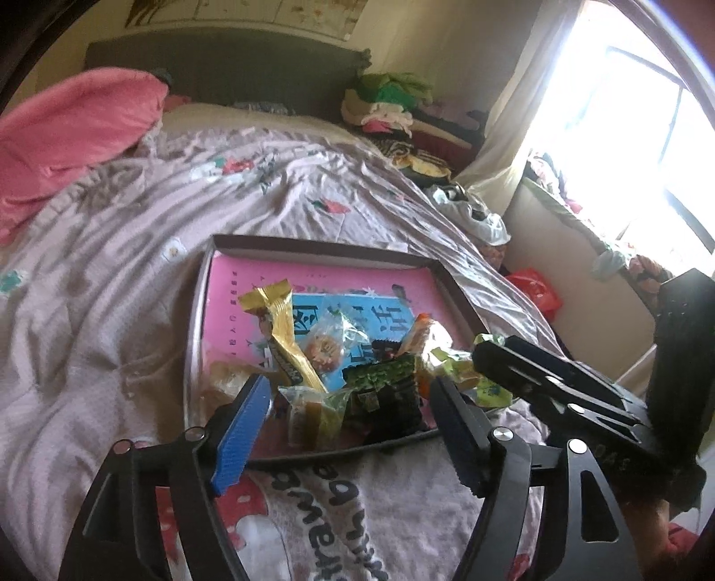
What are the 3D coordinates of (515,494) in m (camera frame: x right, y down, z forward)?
(0.040, 0.046, 0.047)

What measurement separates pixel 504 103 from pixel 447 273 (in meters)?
1.822

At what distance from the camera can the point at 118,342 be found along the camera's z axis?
167mm

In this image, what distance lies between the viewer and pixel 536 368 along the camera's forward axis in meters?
0.116

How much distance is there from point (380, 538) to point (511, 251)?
1843 mm

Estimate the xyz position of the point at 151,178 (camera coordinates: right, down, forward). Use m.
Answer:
(-0.326, -0.208, 0.325)

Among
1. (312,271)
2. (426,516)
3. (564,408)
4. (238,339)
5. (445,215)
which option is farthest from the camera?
(445,215)

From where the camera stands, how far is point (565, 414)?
80 millimetres

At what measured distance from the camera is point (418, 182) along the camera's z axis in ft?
5.064

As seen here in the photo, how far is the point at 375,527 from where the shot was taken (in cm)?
14.7

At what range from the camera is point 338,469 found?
0.561 ft

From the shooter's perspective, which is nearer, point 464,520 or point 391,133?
point 464,520

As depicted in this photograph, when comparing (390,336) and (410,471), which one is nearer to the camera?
(410,471)

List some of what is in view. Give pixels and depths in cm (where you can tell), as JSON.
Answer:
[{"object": "wrinkled pink floral cover", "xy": [111, 277]}, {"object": "dark green packet", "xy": [389, 389], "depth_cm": 17.8}, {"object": "gold bar", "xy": [286, 339], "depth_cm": 18.2}, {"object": "round pastry", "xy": [325, 346], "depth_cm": 20.9}, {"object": "bright window", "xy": [647, 111]}, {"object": "shallow dark tray", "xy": [312, 245], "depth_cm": 31.5}]

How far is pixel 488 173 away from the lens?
1.449 metres

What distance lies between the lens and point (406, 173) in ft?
4.891

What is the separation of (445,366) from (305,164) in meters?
0.571

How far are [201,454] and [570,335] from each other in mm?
1709
